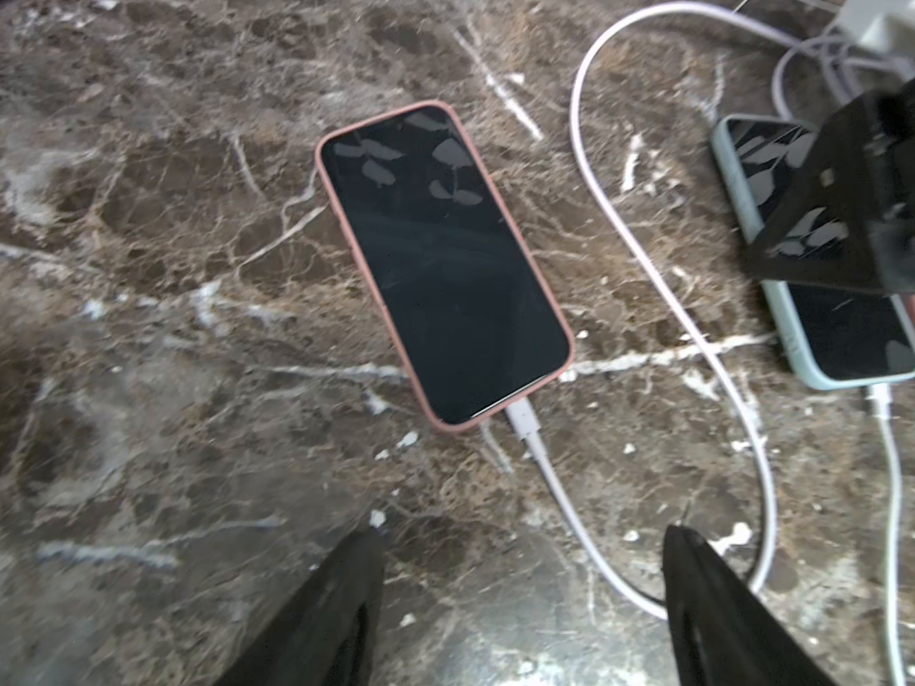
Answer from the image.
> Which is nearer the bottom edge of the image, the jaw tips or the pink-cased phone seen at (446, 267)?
The jaw tips are closer to the bottom edge than the pink-cased phone seen at (446, 267).
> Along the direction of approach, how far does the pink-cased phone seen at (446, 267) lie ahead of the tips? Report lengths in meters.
That'd be 0.13 meters.
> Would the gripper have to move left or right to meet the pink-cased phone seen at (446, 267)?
Going by the photo, left.
